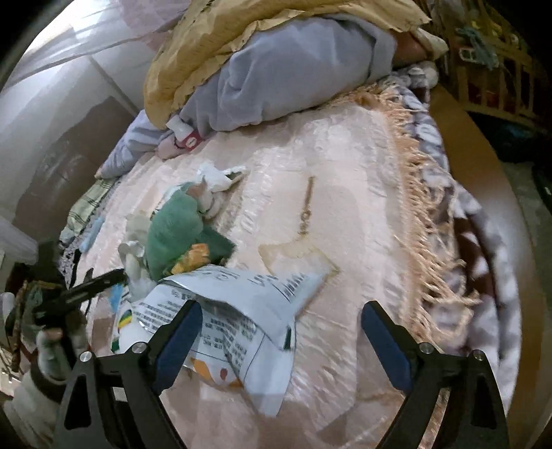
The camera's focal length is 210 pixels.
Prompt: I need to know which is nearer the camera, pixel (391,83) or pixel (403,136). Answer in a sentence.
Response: It looks like pixel (403,136) is nearer.

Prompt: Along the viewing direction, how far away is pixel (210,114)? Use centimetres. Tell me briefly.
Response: Roughly 34.9 cm.

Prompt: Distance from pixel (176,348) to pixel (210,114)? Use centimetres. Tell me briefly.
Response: Just about 41.5 cm.

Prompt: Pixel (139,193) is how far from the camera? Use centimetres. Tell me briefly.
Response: 51.9 cm from the camera.

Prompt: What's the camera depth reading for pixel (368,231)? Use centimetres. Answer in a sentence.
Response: Its depth is about 13.5 cm.

